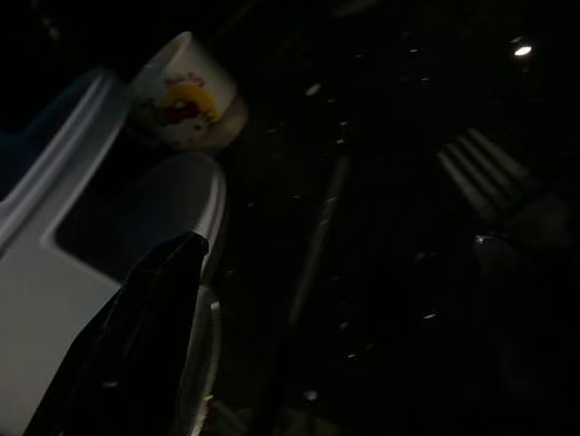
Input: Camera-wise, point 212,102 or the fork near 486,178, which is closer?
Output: The fork near 486,178.
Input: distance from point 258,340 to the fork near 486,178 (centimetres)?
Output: 13.2 cm.
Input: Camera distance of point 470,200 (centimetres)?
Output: 16.4 cm.
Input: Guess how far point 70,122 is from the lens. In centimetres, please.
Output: 25.5 cm.
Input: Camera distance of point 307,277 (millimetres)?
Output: 234 mm.
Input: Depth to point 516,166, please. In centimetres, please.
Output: 16.1 cm.
